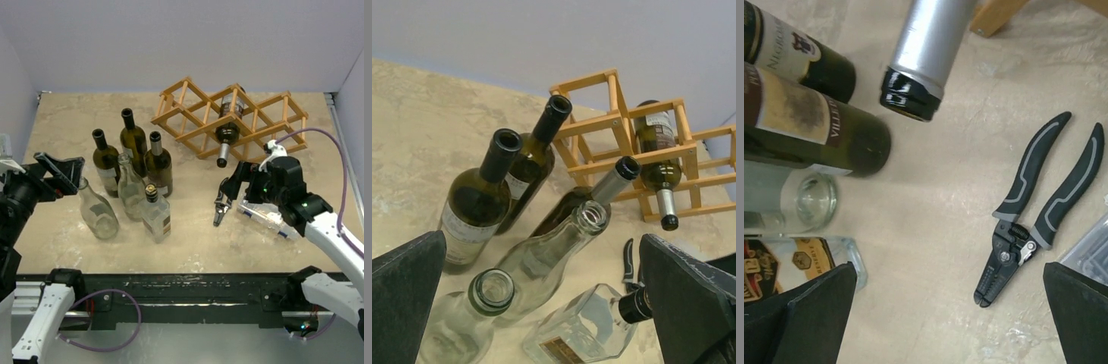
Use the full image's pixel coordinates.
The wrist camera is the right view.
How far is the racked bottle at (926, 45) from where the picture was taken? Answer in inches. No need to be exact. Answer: 6 in.
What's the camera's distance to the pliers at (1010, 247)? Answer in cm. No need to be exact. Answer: 27 cm.
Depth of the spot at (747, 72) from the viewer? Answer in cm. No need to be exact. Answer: 25 cm.
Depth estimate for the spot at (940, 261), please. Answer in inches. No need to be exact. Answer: 12 in.
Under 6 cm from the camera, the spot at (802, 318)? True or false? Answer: False.
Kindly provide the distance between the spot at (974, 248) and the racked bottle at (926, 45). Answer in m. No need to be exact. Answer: 0.20 m.
